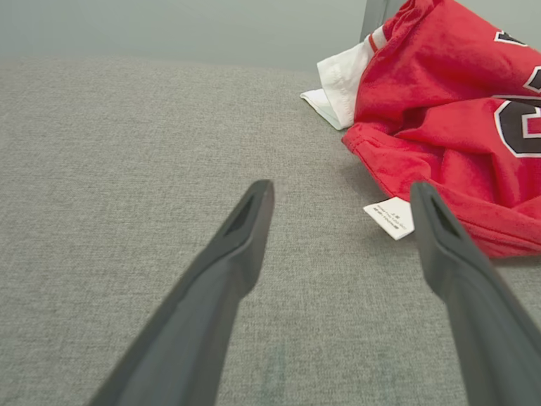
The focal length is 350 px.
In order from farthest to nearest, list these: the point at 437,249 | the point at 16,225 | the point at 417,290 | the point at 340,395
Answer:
1. the point at 16,225
2. the point at 417,290
3. the point at 340,395
4. the point at 437,249

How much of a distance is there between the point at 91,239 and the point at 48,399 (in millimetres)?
77

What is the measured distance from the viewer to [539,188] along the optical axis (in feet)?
0.630

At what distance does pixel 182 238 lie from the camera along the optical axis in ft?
0.665

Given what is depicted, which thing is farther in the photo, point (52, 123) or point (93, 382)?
point (52, 123)

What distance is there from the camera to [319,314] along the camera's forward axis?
0.173 meters

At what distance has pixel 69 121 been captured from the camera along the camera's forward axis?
0.284 m

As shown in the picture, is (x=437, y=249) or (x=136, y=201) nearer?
(x=437, y=249)

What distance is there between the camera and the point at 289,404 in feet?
0.489

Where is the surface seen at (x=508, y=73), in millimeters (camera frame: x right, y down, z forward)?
(161, -88, 203)

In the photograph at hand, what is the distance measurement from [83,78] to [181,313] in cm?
34.7

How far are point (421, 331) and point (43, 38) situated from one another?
801mm

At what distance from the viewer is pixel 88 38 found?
26.38 inches

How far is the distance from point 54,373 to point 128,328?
0.100 ft

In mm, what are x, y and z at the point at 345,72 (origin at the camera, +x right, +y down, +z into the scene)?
(60, -105, 263)

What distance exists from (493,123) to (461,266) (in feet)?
0.600

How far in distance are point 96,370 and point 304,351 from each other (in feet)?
0.286

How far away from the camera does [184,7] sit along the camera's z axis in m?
0.619

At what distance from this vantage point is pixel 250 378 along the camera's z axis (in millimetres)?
156

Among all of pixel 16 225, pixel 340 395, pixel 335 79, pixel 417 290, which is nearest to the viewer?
pixel 340 395

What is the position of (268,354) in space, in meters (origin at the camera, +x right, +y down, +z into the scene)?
(0.000, 0.068, 0.162)

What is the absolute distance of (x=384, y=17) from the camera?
0.600 metres

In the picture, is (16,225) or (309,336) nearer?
(309,336)
